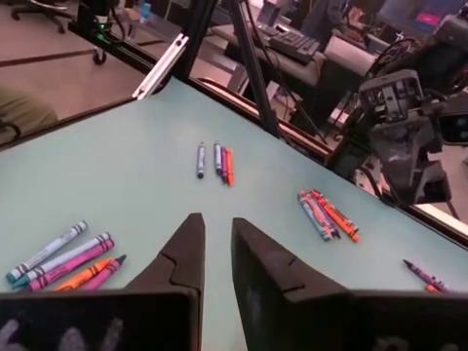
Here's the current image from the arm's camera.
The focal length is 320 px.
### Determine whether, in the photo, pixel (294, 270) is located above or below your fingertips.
below

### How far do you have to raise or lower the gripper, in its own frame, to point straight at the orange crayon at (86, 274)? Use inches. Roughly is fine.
4 inches down

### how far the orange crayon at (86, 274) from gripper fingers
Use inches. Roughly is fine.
~8 inches

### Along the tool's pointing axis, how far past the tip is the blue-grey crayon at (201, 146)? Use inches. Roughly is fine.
~15 inches

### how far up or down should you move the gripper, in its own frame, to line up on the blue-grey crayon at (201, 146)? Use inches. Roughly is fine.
3 inches down

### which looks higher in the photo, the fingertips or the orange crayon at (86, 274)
the fingertips

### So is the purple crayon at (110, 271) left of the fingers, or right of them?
left

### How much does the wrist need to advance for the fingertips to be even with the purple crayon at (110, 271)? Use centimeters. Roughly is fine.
~13 centimeters

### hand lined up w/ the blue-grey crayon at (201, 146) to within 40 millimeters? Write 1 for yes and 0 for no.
0

